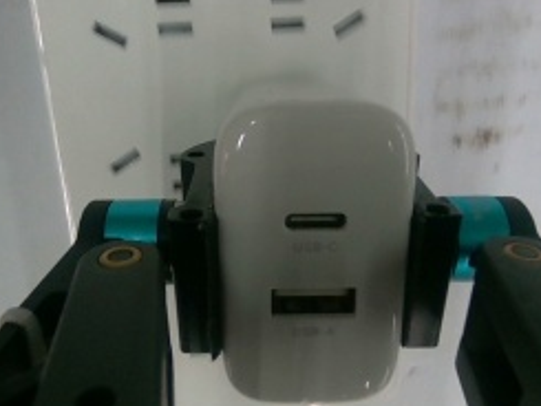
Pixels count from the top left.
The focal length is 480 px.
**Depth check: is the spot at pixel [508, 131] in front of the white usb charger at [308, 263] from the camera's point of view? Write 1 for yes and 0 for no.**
0

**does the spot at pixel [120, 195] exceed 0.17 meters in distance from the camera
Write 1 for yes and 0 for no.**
0

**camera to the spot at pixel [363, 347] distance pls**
8.6 centimeters

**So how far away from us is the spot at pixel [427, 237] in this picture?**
7.9 centimeters

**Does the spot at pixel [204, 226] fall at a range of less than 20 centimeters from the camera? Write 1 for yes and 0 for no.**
1

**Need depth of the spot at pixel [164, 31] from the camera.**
10.6 centimeters

